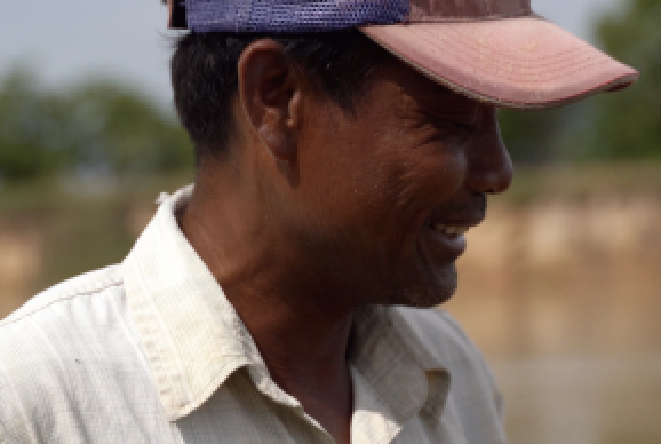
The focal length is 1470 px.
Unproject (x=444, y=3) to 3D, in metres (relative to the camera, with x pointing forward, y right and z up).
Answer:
(1.39, 0.11, 0.21)

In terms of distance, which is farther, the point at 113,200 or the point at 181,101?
the point at 113,200

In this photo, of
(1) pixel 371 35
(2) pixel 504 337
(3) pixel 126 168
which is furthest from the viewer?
(3) pixel 126 168

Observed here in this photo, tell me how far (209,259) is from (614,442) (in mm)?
5816

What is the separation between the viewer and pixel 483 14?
1423 mm

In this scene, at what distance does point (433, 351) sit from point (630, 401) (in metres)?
6.95

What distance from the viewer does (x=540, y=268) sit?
1833 cm

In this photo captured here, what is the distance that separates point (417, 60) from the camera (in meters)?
1.36

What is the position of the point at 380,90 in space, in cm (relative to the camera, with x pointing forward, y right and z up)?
(143, 5, 13)

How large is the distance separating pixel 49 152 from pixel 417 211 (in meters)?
36.7

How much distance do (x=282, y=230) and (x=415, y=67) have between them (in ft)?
0.73

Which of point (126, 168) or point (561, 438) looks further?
point (126, 168)

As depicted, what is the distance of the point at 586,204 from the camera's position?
60.6ft

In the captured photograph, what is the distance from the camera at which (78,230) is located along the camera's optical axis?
20806 millimetres

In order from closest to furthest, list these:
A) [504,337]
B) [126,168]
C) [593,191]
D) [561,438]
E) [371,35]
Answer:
[371,35], [561,438], [504,337], [593,191], [126,168]

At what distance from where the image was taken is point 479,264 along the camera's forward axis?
60.4ft

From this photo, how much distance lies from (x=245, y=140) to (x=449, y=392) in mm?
375

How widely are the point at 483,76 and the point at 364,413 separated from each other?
1.25 ft

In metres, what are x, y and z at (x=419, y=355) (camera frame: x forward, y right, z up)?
(1.59, 0.10, -0.14)

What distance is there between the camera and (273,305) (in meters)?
1.52

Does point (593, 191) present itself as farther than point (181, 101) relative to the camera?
Yes

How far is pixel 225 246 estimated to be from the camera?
1530 mm

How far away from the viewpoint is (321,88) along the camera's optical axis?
1426 mm
